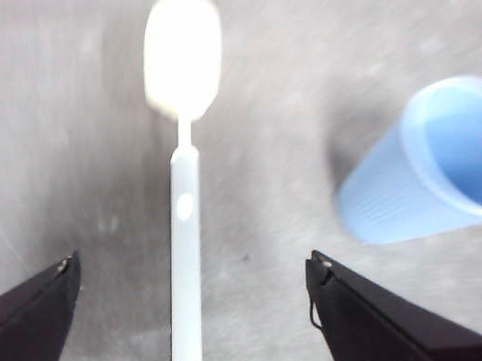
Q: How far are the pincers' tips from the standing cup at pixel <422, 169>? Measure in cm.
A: 14.8
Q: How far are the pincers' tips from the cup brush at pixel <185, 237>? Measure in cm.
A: 15.9
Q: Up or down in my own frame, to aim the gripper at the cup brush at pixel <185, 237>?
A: down
